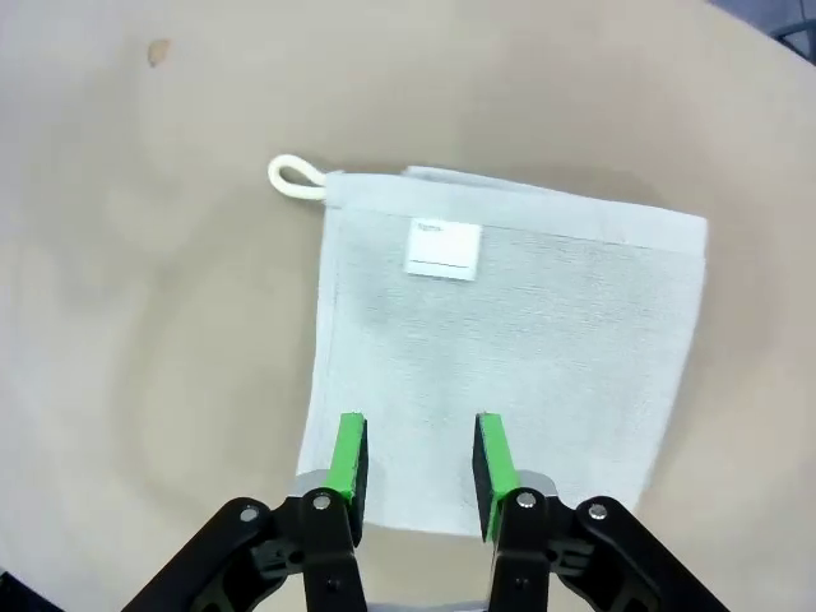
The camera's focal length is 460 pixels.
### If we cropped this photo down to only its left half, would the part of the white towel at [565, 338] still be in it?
no

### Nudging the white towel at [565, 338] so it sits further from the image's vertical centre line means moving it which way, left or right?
right

